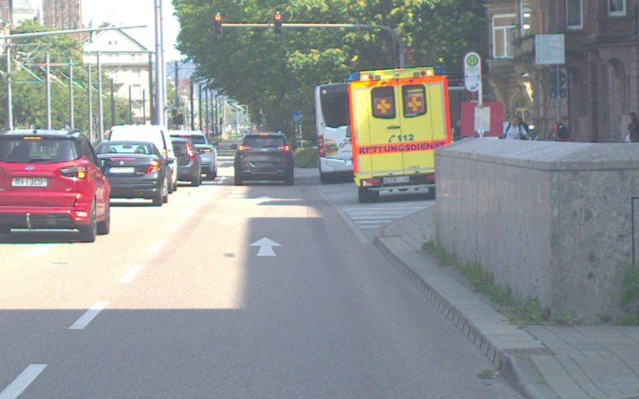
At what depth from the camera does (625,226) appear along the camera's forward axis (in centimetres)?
1697

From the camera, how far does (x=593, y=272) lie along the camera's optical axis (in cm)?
1698

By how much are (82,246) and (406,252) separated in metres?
4.55

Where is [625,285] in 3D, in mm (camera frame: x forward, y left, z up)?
(16971, -2253, -633)

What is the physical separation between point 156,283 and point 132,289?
2.48 feet

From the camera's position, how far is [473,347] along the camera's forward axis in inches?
658

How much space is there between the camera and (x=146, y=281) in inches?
955

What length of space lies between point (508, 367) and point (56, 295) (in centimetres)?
779

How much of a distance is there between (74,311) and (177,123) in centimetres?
3977

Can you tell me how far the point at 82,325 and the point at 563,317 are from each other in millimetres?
3947

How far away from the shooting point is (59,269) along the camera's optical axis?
26.1 meters

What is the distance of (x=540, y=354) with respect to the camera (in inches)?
583

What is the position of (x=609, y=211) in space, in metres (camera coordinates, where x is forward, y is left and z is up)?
(16.98, -2.14, -0.09)

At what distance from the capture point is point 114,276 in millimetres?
24911

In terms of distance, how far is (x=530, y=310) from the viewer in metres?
18.2

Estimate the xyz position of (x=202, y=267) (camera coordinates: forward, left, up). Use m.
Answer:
(26.63, 1.37, -0.79)

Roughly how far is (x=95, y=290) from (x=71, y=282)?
1.30 meters

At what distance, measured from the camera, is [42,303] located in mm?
20922
